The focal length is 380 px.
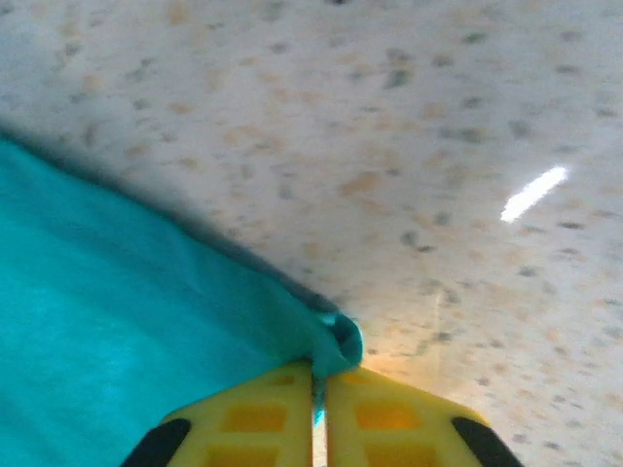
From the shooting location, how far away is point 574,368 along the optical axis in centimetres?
7.9

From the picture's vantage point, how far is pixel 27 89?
0.250ft

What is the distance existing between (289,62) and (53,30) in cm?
4.6

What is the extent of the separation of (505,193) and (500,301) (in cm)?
2.3

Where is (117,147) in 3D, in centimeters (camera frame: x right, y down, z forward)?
(-4.0, -1.9, 7.8)

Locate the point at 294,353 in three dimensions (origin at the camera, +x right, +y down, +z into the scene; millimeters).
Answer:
(-4, 26, 86)

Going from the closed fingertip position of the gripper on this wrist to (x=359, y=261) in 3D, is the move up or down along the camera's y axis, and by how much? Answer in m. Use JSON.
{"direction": "up", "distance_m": 0.030}

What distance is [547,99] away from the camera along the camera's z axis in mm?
60

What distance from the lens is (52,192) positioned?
0.08 metres

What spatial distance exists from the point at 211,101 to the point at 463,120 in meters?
0.04

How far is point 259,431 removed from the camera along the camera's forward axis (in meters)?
0.06

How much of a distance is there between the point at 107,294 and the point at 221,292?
29 millimetres

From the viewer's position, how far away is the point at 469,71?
6.1cm

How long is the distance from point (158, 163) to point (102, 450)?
0.09 m

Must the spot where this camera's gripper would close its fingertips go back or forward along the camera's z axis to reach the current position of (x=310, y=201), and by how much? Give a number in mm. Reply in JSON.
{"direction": "back", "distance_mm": 18}

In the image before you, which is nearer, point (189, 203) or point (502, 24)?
point (502, 24)

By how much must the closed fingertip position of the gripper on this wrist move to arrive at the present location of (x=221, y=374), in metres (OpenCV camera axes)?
(-0.024, -0.001, 0.000)

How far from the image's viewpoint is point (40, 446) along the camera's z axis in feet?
0.39

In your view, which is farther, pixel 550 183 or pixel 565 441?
pixel 565 441

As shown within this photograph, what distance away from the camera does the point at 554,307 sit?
7.4 centimetres

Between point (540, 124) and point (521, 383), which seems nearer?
point (540, 124)

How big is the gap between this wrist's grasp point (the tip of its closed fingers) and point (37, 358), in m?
0.08

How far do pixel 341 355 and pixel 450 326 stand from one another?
24 mm

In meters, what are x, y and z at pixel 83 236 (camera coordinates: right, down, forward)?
(-0.052, 0.000, 0.086)

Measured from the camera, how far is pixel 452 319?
0.08 meters
